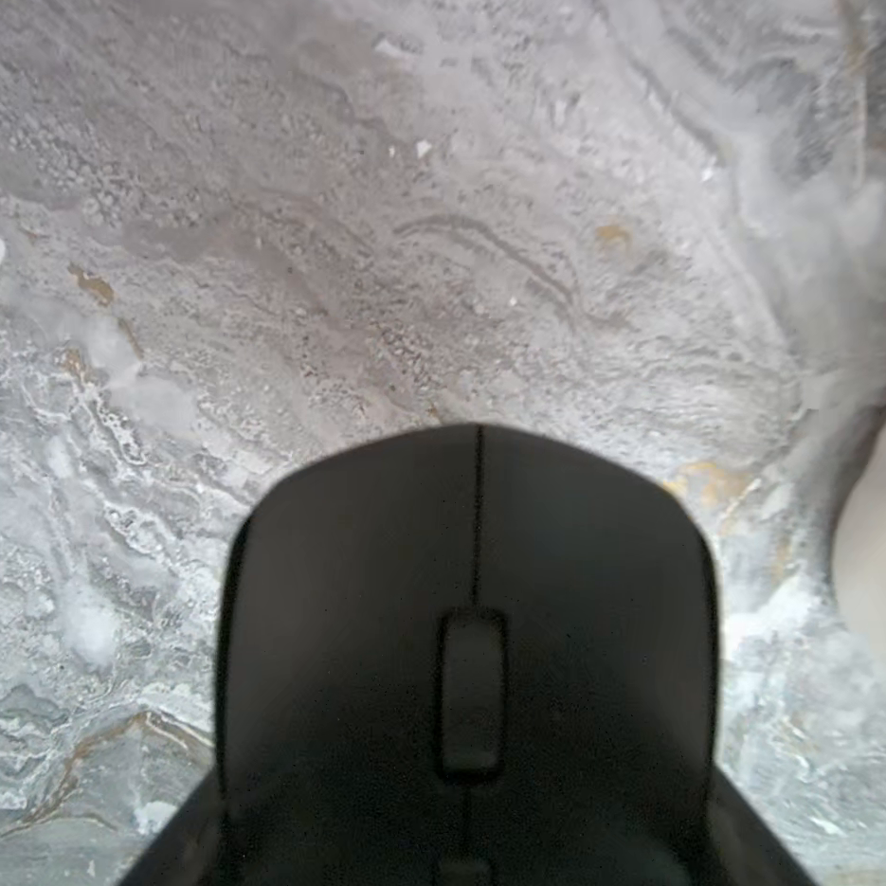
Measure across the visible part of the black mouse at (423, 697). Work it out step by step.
Real size: about 5.2 cm
Edge pixels: (216, 697), (715, 697)
Apparent size = 715 - 216 = 499 px
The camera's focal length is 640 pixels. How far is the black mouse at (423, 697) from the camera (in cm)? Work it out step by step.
Distance = focal length * real size / apparent size = 640 * 5.2 / 499 = 6.7 cm
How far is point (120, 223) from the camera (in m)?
0.155
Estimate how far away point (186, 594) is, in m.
0.180
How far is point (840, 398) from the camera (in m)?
0.174
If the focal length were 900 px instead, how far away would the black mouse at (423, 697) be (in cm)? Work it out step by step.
Distance = focal length * real size / apparent size = 900 * 5.2 / 499 = 9.4 cm
